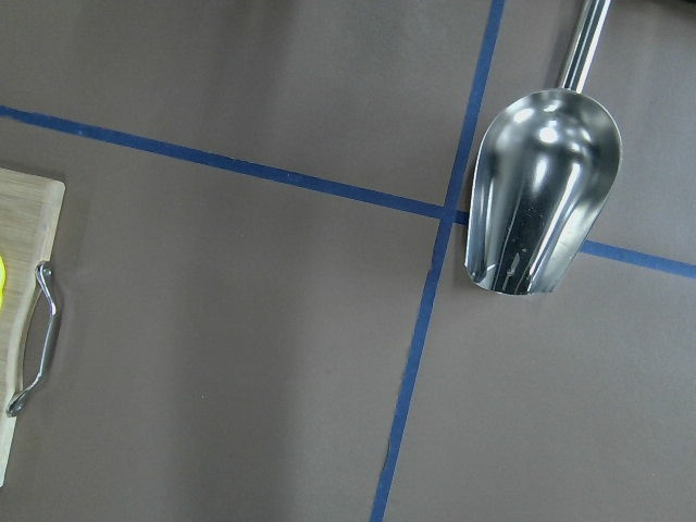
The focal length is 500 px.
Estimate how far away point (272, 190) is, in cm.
38.3
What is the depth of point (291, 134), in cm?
38.2
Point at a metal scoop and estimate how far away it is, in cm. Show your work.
Location: (541, 207)
Opposite edges: (491, 121), (617, 173)
Size in pixels = sqrt((617 - 491)^2 + (173 - 121)^2) = 136 px
Real size: about 9.3 cm
Distance = focal length * real size / size in pixels = 500 * 9.3 / 136 = 34.2 cm
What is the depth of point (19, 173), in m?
0.370
